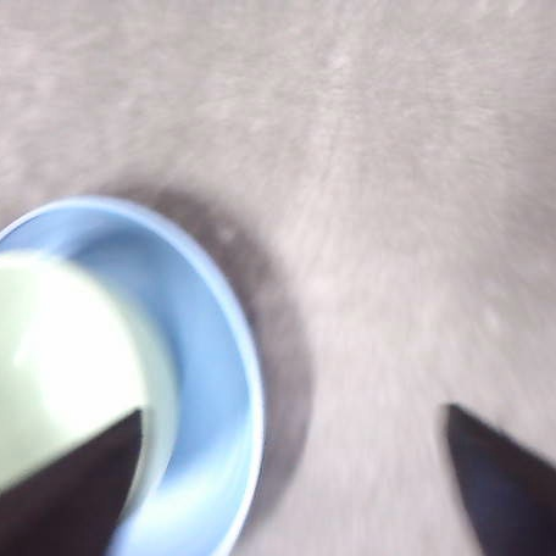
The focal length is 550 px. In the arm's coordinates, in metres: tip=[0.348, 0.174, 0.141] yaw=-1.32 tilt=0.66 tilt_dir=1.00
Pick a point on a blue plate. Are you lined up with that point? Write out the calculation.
Blue plate: pixel (174, 539)
Spot straight below the gripper: (423, 389)
Error right in the image ≈ -0.116 m
Error up in the image ≈ -0.075 m
Image right, in the arm's axes = (cos(yaw), sin(yaw)) = (cos(-1.32), sin(-1.32)) = (0.248, -0.969)
Image up, in the arm's axes = (-sin(yaw), cos(yaw)) = (0.969, 0.248)
Move = error right × image right + error up × image up = -0.116 × (0.248, -0.969) + (-0.075) × (0.969, 0.248) = (-0.101, 0.094) m
Target = tip + move = (0.348, 0.174) + (-0.101, 0.094) = (0.247, 0.268) m
Distance to move = √((-0.101)² + 0.094²) = 0.138 m
Lined up (within 0.02 m)? 0.138 ≥ 0.02, so no
